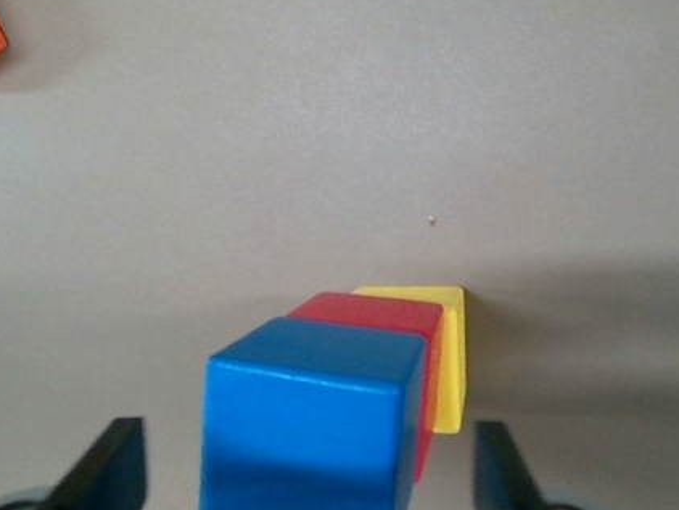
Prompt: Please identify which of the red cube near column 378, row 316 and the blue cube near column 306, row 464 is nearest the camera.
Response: The blue cube

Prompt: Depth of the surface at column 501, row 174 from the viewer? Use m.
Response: 0.273 m

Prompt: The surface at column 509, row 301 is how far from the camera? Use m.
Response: 0.280 m

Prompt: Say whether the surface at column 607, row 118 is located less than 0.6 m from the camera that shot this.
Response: Yes

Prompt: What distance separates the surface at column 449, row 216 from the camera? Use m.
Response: 0.281 m

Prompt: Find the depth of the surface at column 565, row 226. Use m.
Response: 0.269 m

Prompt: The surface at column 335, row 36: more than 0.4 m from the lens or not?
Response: No

